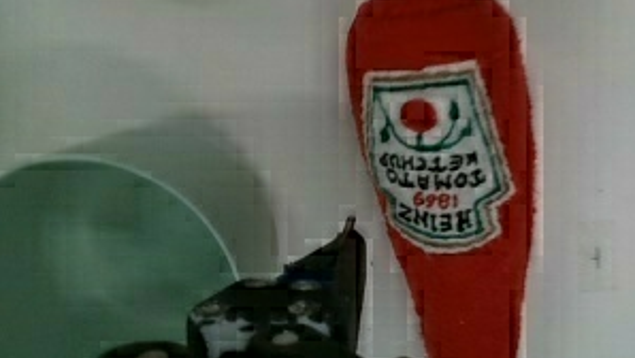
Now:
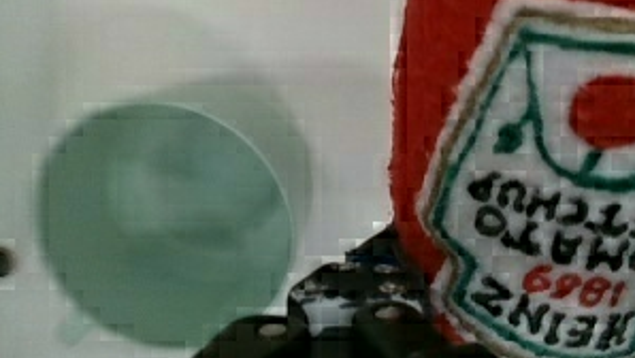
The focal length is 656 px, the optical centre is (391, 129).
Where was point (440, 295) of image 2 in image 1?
moved
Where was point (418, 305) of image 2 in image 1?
on the gripper
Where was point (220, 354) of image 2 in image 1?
on the gripper
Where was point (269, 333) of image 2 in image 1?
on the gripper
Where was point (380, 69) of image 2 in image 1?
hidden
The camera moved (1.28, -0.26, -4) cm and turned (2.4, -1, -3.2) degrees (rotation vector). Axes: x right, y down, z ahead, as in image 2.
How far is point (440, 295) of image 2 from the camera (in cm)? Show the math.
Same point in image 1: it moved, so can't triangulate
Depth by eye ≈ 12.6 cm
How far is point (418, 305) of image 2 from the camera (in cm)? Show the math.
Same point in image 1: it moves with the camera, so can't triangulate
Depth by eye ≈ 11.6 cm
